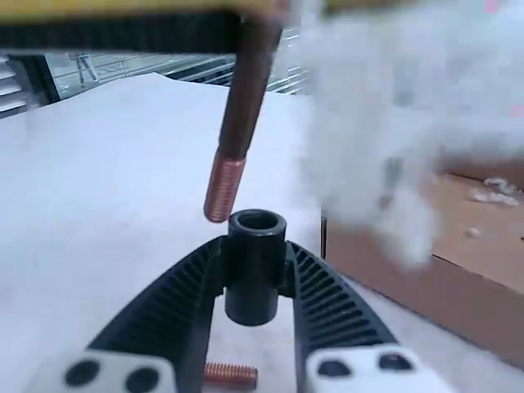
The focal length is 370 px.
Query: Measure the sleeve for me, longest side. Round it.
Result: 0.04 m
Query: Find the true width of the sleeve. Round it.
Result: 0.02 m
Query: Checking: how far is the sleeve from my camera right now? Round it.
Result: 0.12 m
